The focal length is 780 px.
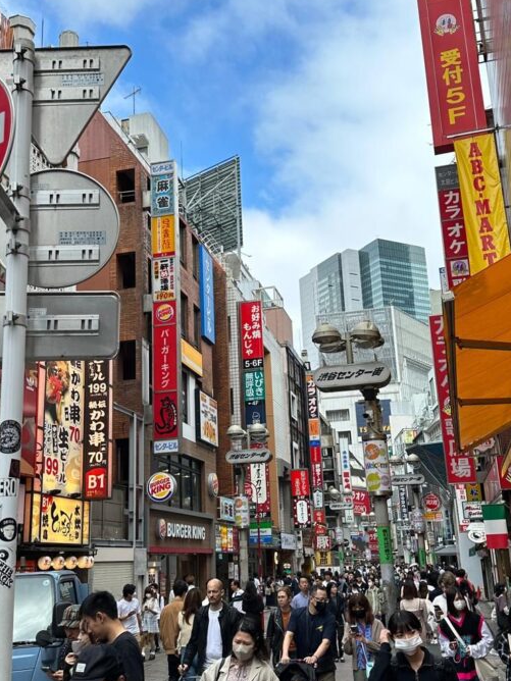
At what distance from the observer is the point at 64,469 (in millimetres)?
24151

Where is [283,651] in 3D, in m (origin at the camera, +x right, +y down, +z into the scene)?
(0.32, 3.69, 9.18)

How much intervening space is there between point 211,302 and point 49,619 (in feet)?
120

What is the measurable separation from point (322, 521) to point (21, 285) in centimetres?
6688

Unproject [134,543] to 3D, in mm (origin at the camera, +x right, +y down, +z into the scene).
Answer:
(-4330, 7259, 27649)

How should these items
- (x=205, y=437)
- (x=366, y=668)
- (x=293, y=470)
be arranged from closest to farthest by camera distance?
1. (x=366, y=668)
2. (x=205, y=437)
3. (x=293, y=470)

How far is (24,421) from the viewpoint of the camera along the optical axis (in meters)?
22.3

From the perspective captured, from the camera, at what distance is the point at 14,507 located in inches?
144

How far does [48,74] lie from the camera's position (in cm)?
407

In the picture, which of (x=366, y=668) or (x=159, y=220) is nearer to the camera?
(x=366, y=668)

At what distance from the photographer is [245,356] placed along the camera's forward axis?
159 feet

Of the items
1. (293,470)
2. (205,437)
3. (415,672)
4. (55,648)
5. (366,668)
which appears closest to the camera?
(415,672)

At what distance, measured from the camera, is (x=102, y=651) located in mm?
3458

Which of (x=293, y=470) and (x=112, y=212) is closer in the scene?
(x=112, y=212)

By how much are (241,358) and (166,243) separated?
15.5m

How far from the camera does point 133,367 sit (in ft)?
117

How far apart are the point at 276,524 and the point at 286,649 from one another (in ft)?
157

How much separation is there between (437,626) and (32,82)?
899 centimetres

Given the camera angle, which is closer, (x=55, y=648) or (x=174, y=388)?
(x=55, y=648)

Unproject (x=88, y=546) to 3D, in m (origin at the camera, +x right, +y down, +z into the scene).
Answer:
(-5.45, 6.74, 25.26)

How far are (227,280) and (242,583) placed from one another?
19547 mm

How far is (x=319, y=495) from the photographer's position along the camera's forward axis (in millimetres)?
67982

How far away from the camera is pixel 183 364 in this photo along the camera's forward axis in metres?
38.7
